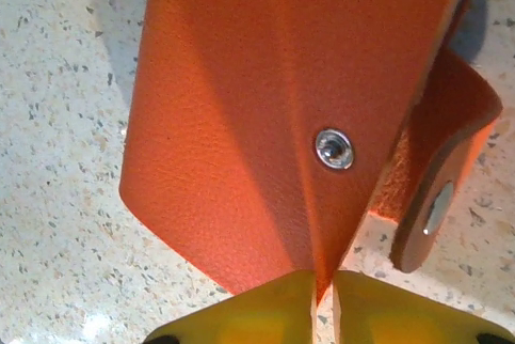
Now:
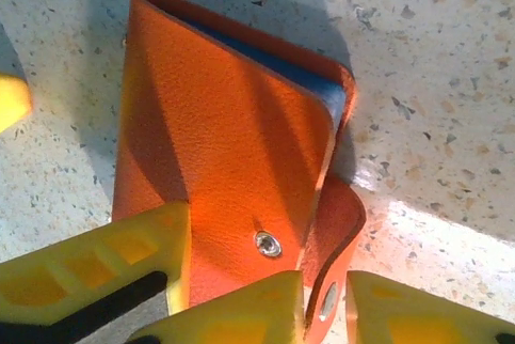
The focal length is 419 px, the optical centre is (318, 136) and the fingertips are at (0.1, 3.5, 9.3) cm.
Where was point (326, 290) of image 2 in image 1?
[437, 192]
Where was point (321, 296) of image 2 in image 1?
[428, 201]
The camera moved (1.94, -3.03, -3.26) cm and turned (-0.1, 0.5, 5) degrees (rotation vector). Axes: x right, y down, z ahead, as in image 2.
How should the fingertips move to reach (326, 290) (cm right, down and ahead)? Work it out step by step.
In image 1: (437, 192)
Lens distortion: small
With the camera's turn undone = (437, 192) rotated by (0.1, -0.5, -5) degrees = (437, 181)
Shift in x = 437 - 326 = 111 px
Pixels from centre = 437 - 318 = 119 px
Depth = (focal length × move right - pixels from centre × move ahead) / shift = (419 × 1.94 - 119 × (-3.26)) / 111 = (812.86 - (-387.94)) / 111 = 1200.8 / 111 = 10.8 cm
Right of the camera = (x - centre x) × depth / focal length = (326 - 318) × 10.8 / 419 = 0.2 cm
Down from the camera = (y - centre y) × depth / focal length = (290 - 136) × 10.8 / 419 = 4.0 cm
From the fingertips = (right, down, depth) - fingertips = (0.2, 4.0, 10.8) - (0.1, 3.5, 9.3) = (0.1, 0.5, 1.5) cm
Is that point where the fingertips would close? maybe
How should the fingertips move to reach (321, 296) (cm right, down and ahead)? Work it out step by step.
In image 1: (428, 201)
Lens distortion: small
With the camera's turn undone = (428, 201) rotated by (0.1, -0.5, -5) degrees = (429, 190)
Shift in x = 429 - 321 = 108 px
Pixels from centre = 429 - 318 = 111 px
Depth = (focal length × move right - pixels from centre × move ahead) / shift = (419 × 1.94 - 111 × (-3.26)) / 108 = (812.86 - (-361.86)) / 108 = 1174.72 / 108 = 10.9 cm
Right of the camera = (x - centre x) × depth / focal length = (321 - 318) × 10.9 / 419 = 0.1 cm
Down from the camera = (y - centre y) × depth / focal length = (296 - 136) × 10.9 / 419 = 4.2 cm
From the fingertips = (right, down, depth) - fingertips = (0.1, 4.2, 10.9) - (0.1, 3.5, 9.3) = (0.0, 0.7, 1.6) cm
Is that point where the fingertips would close? maybe
